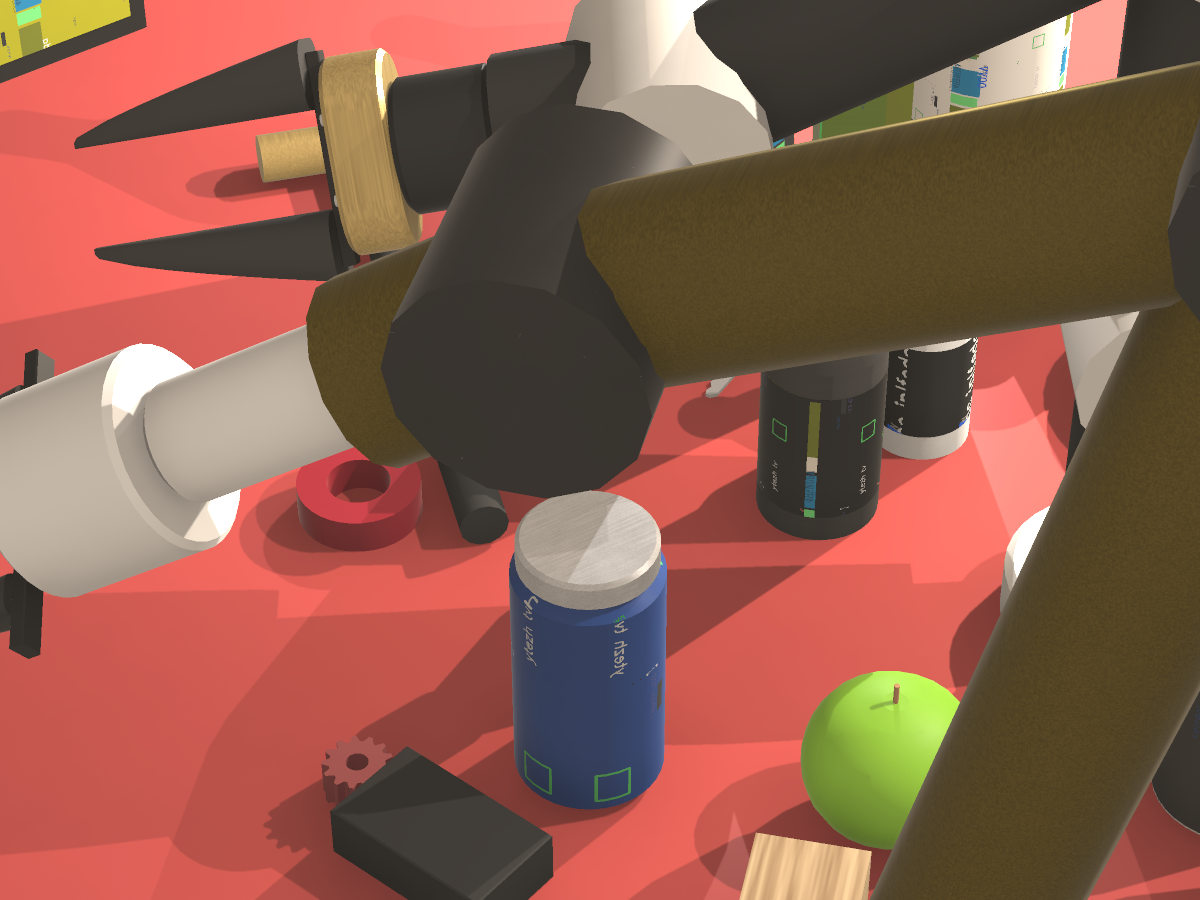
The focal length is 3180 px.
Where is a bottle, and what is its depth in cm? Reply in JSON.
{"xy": [821, 446], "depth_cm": 154.1}
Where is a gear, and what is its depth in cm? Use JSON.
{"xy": [351, 766], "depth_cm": 145.4}
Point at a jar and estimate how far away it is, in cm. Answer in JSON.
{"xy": [588, 649], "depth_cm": 137.2}
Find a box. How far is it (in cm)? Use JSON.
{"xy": [439, 836], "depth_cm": 139.8}
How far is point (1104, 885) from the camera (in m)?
1.413
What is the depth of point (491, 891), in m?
1.376
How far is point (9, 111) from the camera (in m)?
1.858
